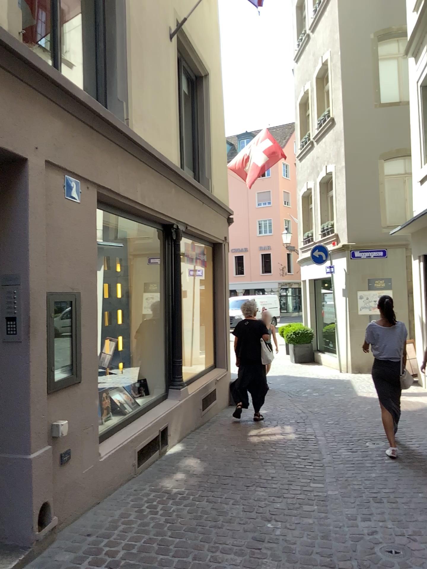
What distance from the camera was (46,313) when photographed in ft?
9.76

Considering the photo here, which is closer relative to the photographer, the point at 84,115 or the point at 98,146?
the point at 84,115

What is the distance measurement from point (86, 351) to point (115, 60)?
8.68ft

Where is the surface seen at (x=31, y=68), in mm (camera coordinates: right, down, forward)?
(-1084, -1266, 2797)

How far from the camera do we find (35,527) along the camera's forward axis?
278 centimetres

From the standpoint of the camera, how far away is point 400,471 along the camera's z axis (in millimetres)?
4254

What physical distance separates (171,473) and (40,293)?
7.26 feet

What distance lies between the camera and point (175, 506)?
349cm

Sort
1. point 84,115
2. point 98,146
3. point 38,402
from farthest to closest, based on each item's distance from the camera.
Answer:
1. point 98,146
2. point 84,115
3. point 38,402

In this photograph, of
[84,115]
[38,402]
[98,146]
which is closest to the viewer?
[38,402]

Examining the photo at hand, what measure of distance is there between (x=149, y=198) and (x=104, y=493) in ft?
8.62

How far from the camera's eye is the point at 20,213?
2.85 m

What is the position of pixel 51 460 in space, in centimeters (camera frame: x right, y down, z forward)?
(-102, 111, 296)

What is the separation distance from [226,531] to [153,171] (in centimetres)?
325

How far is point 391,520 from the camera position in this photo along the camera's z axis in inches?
128

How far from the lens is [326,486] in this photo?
393cm

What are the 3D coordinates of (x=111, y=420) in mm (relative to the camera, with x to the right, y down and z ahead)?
(-958, 1275, 4391)

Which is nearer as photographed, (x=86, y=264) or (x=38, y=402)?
(x=38, y=402)

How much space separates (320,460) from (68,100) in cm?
388

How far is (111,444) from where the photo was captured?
3.84 meters

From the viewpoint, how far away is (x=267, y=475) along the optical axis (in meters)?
4.20

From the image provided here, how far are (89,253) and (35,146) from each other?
956 millimetres
